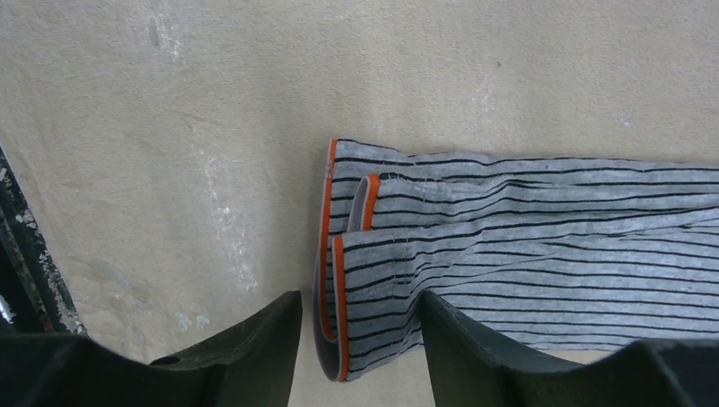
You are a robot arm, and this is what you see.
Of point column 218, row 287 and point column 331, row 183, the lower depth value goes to point column 331, row 183.
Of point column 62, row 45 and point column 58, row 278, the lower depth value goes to point column 62, row 45.
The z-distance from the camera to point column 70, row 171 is 0.135 m.
